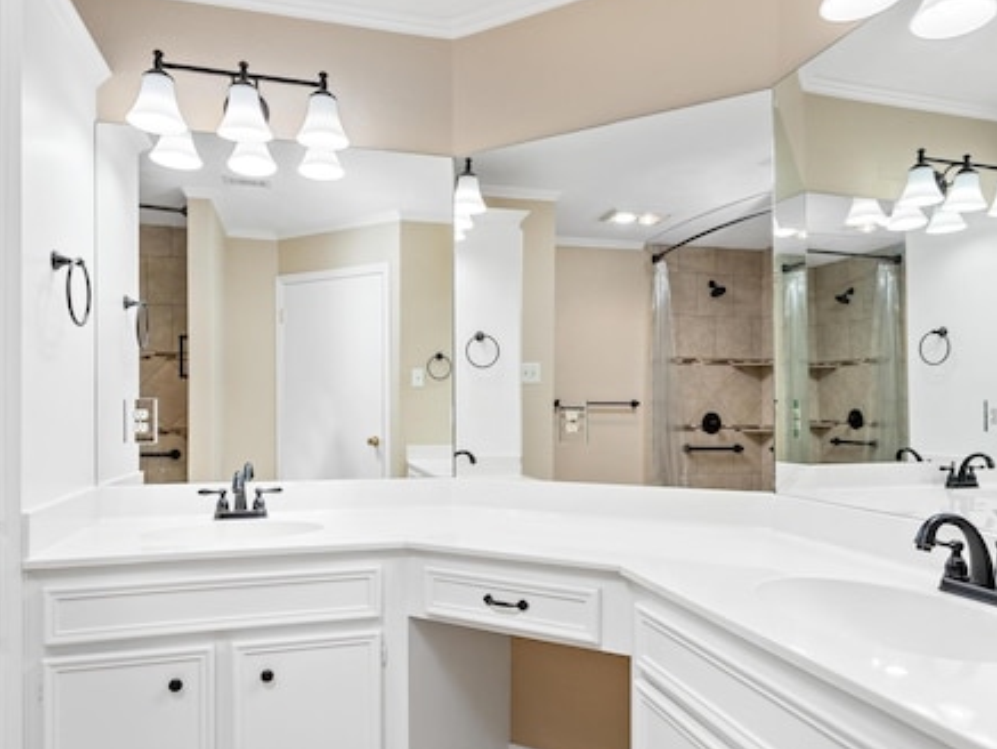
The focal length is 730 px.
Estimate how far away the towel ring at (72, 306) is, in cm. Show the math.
Edge pixels: (57, 251), (84, 326)
True size ≈ 20.5 cm
Apparent size = sqrt((84 - 57)^2 + (326 - 251)^2) = 80 px
Distance from the camera = focal length * true size / apparent size = 730 * 20.5 / 80 = 187.1 cm
